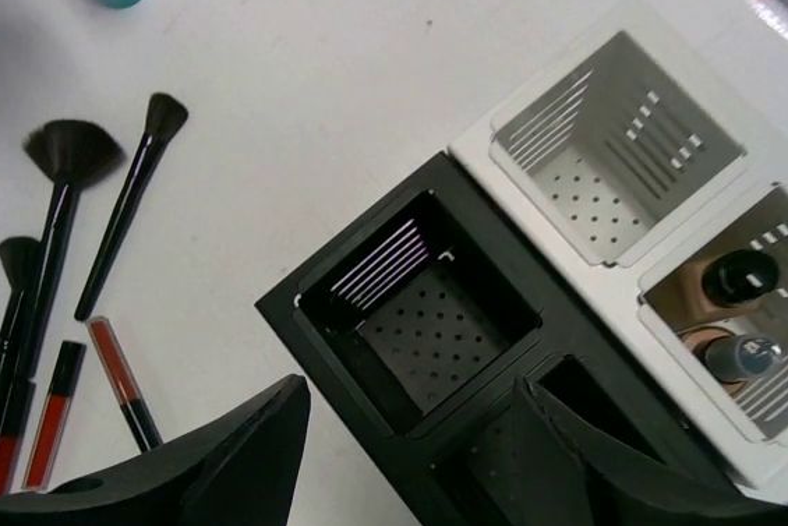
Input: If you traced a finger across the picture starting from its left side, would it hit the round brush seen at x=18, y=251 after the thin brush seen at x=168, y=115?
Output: No
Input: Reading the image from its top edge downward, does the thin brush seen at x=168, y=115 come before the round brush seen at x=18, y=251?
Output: Yes
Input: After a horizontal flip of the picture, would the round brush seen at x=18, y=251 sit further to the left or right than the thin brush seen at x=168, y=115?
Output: Right
